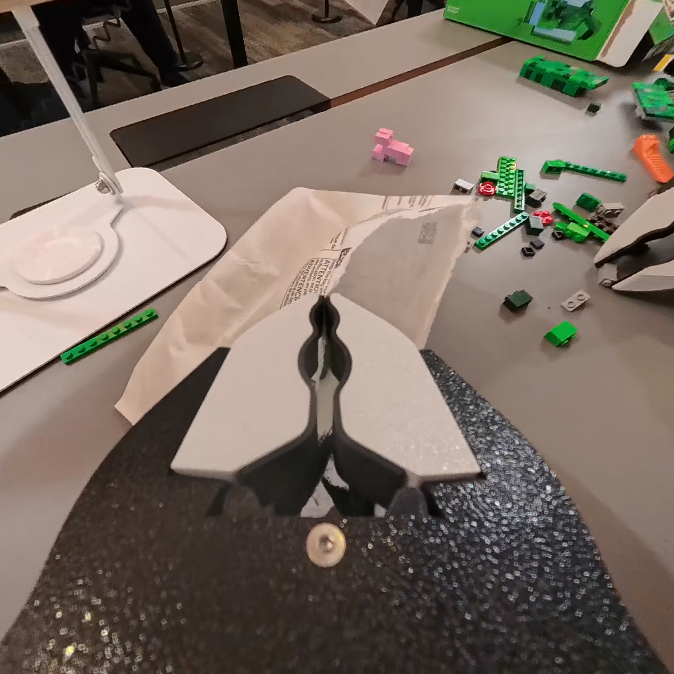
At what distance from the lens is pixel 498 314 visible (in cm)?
24.0

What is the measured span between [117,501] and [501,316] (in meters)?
0.244

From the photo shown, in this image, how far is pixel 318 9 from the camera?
8.584ft

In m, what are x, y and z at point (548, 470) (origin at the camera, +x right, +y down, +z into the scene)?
(0.042, 0.026, 0.068)

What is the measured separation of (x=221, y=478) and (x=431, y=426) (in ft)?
0.150

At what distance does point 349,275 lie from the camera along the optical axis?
0.137 metres

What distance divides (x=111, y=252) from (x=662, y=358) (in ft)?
1.332

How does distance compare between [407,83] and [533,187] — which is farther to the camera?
[407,83]

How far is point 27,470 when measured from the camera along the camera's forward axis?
0.584ft

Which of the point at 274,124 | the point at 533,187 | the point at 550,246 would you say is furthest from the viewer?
the point at 274,124

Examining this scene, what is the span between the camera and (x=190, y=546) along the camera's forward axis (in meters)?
0.050

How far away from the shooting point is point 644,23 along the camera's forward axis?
39.4 cm

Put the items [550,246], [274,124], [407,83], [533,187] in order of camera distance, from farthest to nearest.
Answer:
[407,83] → [274,124] → [533,187] → [550,246]

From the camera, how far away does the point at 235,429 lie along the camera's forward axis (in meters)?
0.072

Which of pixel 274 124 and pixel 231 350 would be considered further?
pixel 274 124

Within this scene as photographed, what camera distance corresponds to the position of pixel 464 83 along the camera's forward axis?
0.424m

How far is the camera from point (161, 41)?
60.99 inches

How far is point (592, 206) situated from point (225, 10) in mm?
2023

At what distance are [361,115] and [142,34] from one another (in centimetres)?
196.7

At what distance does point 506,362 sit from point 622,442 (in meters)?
0.072

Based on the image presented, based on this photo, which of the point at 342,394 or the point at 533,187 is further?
the point at 533,187

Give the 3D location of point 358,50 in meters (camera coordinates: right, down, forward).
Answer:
(0.032, -0.446, 0.478)

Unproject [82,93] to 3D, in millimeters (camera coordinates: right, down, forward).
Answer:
(-1252, -1203, 1466)
